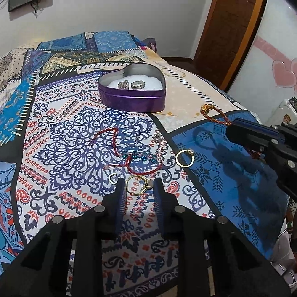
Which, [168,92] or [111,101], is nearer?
[111,101]

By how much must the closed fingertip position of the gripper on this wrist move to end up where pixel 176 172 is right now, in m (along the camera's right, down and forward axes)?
(0.035, -0.010, 0.005)

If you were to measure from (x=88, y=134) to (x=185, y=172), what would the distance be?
11.5 centimetres

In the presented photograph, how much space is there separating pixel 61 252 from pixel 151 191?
91 mm

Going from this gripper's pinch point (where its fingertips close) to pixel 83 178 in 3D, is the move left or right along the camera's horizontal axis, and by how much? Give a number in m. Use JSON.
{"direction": "left", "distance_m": 0.051}

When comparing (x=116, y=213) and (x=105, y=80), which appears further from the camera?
(x=105, y=80)

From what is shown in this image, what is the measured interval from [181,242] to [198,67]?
7.528ft

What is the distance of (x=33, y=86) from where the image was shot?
0.179m

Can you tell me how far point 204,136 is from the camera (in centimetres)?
16.1

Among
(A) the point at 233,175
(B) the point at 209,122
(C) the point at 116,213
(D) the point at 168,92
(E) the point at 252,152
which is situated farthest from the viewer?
(D) the point at 168,92

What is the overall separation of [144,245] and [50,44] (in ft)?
2.694

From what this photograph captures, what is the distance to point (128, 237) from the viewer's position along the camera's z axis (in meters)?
0.093

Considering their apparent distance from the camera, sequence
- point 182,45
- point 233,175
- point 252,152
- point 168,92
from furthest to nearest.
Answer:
point 182,45 > point 168,92 > point 233,175 > point 252,152

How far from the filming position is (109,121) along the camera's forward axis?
16.7 cm

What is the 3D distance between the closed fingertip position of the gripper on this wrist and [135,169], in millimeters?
15

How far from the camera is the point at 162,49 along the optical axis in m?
1.530

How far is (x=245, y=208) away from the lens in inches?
4.23

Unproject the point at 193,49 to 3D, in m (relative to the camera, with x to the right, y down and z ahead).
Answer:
(0.720, -1.532, 1.704)

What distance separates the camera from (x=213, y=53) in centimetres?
146.3

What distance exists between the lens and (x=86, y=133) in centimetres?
15.2

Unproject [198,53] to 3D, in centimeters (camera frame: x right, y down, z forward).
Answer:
(77.4, -142.0, 166.1)

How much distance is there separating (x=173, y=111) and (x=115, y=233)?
166mm

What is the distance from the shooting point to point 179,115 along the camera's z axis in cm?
18.0

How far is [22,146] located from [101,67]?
210mm

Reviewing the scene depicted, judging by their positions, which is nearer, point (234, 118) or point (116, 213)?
point (116, 213)

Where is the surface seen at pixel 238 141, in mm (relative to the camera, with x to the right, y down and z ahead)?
(79, -6, 105)

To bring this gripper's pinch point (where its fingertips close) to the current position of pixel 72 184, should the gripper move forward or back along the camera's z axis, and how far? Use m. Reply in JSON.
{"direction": "back", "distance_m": 0.024}
